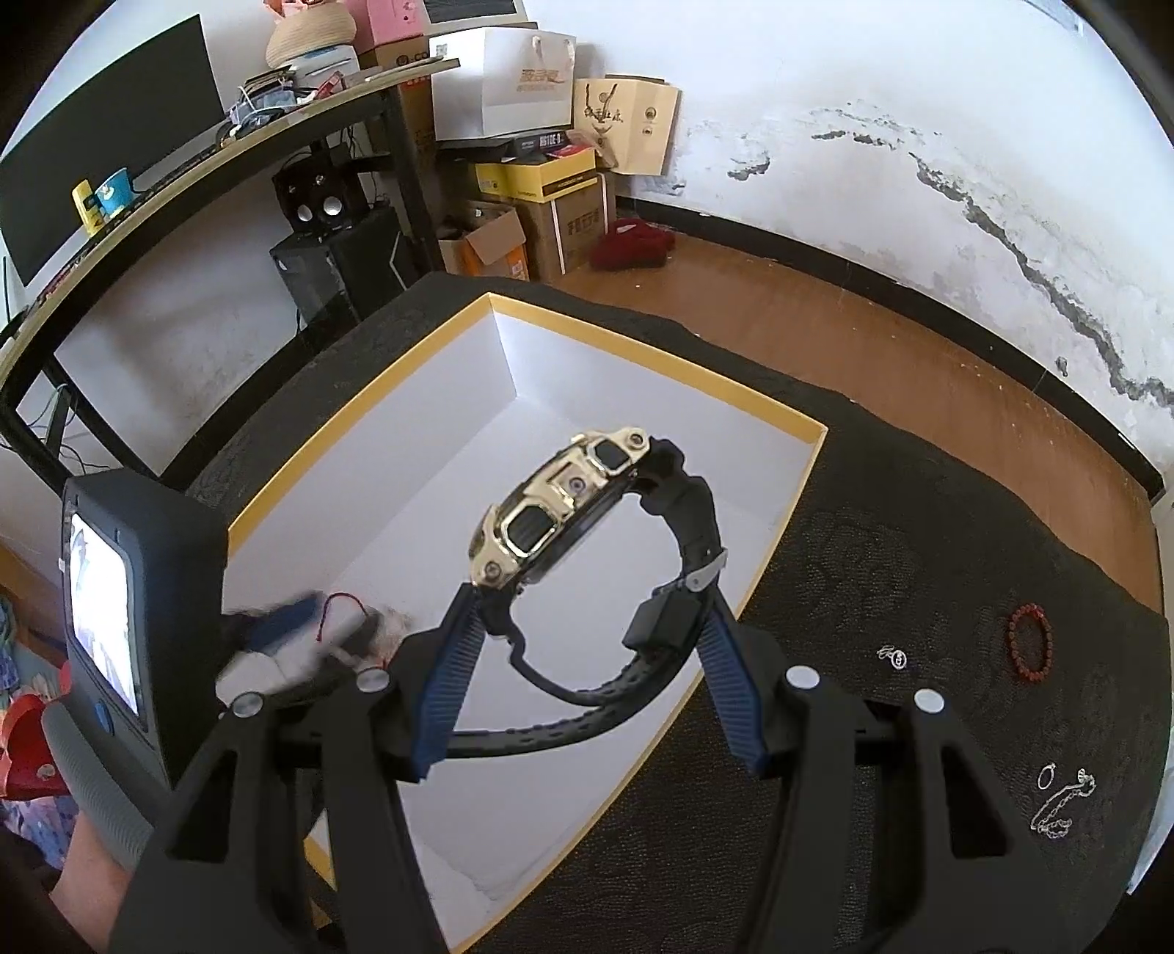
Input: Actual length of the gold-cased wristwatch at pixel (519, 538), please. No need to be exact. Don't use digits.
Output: Five centimetres
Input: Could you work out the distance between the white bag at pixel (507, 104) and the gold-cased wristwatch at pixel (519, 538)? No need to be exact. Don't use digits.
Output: One hundred thirty-one centimetres
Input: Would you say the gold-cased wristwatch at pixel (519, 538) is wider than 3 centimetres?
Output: Nope
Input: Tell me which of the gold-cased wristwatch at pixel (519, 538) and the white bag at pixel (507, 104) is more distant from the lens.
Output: The white bag
